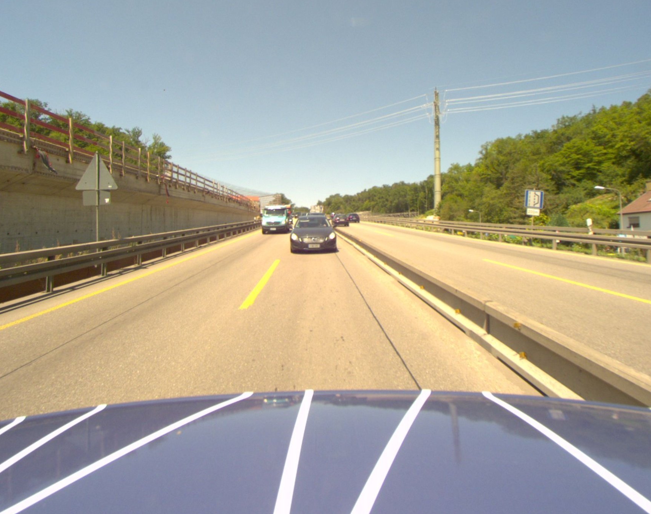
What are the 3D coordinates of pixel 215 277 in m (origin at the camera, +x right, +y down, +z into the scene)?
(-3.05, 0.53, 9.44)

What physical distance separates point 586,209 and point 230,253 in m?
69.3

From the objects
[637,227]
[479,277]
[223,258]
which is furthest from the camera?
[637,227]

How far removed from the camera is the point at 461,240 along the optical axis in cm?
1940

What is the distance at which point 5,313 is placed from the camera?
20.7 feet

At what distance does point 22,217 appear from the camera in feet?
38.0

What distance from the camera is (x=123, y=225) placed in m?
18.2

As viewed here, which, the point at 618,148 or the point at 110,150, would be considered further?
the point at 618,148

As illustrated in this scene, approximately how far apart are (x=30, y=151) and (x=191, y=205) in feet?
58.7

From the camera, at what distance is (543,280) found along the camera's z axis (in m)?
8.42

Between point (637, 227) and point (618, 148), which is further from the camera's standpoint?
point (618, 148)

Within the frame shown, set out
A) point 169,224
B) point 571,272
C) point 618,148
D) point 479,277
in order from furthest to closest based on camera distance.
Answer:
point 618,148 > point 169,224 > point 571,272 > point 479,277

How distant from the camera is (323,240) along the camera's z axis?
13429 mm

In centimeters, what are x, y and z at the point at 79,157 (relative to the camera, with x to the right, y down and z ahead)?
(-972, -392, 1278)

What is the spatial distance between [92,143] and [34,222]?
12.2 ft

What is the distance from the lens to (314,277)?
8905mm

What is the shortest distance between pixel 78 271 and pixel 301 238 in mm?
7120

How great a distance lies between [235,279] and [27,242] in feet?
29.1

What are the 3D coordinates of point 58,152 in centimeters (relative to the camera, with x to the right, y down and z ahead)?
(-967, -377, 1166)

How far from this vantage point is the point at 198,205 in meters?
29.8

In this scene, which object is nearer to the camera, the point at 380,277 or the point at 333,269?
the point at 380,277

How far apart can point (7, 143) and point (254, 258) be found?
8373 millimetres

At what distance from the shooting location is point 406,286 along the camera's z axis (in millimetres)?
7212
